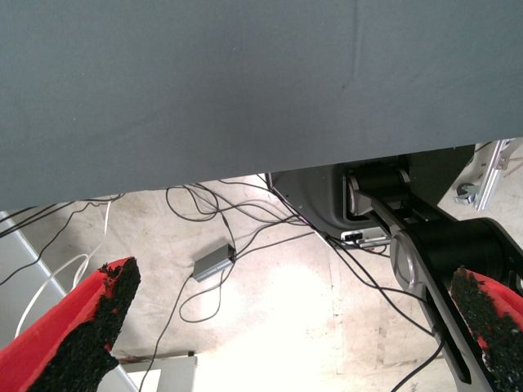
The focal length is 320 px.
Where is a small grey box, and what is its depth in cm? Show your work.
Pixel: (213, 263)
Endpoints: (193, 274), (234, 251)
Span in pixels = √((234 - 193)² + (274 - 251)²) = 47 px
True span ≈ 23.9 cm
Distance = focal length × true span / span in pixels = 320 × 23.9 / 47 = 162.7 cm
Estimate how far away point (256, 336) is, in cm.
201.8
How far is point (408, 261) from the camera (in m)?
0.594
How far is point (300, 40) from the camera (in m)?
0.230
